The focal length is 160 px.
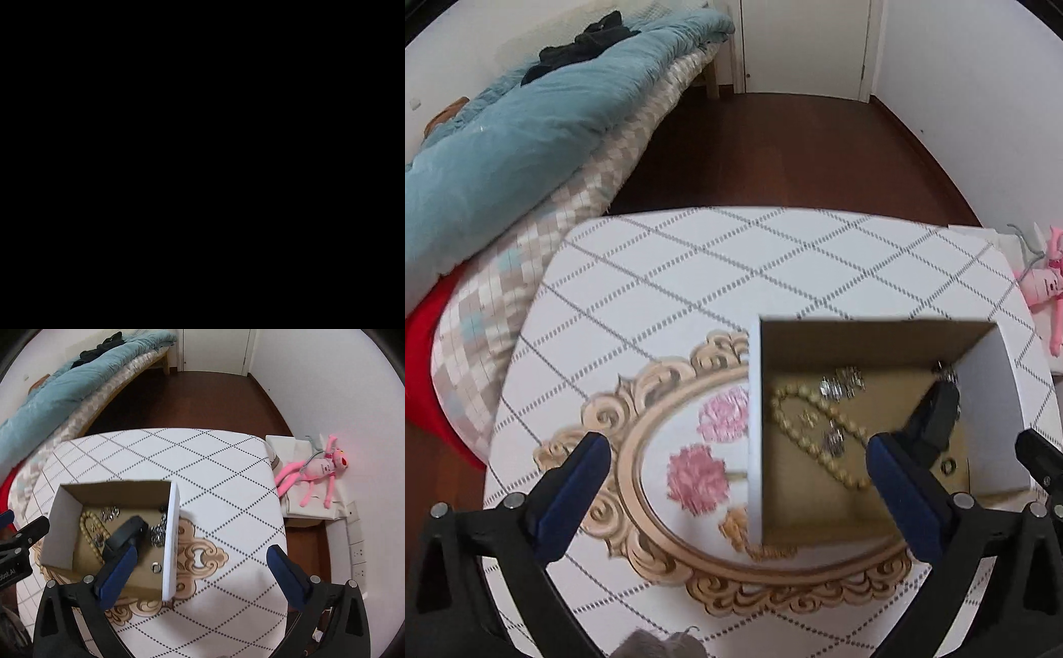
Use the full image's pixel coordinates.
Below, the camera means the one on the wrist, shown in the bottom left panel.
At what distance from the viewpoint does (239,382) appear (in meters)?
1.420

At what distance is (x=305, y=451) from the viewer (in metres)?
0.614

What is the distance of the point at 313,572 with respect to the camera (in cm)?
57.4

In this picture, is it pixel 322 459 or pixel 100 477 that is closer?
pixel 100 477

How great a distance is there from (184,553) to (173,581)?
5.5 centimetres

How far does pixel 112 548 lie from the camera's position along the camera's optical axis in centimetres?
14.4

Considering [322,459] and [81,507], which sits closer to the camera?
[81,507]

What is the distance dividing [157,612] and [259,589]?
139 mm

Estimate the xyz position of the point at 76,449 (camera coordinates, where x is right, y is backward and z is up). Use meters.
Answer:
(-0.306, -0.274, 0.125)

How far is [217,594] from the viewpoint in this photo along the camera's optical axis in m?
0.174

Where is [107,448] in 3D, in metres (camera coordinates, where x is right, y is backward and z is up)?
(-0.200, -0.274, 0.112)

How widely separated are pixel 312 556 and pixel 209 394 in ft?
4.869

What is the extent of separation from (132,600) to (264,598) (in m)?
0.177

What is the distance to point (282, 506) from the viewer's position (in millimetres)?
528

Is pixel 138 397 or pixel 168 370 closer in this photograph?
pixel 138 397

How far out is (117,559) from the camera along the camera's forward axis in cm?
8.2

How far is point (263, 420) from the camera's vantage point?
3.502 feet
